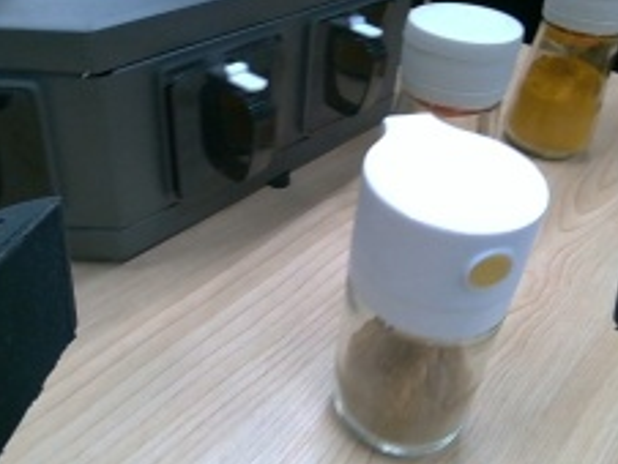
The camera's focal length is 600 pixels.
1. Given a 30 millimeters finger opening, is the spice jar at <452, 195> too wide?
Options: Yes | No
Yes
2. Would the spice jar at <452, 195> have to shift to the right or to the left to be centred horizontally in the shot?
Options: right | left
left
